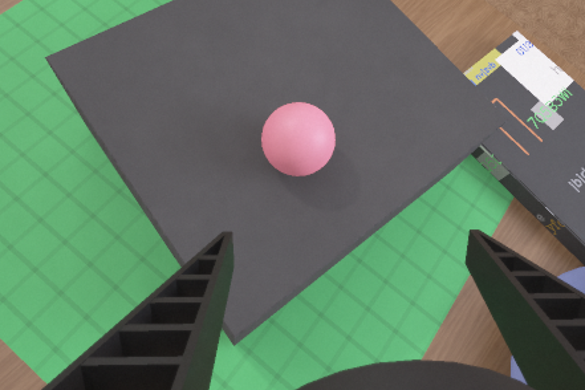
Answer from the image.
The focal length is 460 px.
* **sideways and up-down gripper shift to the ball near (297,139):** 1.6 cm to the left, then 0.0 cm up
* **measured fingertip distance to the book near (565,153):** 32.1 cm
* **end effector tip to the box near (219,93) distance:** 16.8 cm
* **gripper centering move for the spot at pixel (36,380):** 17.6 cm to the left, then 15.3 cm down
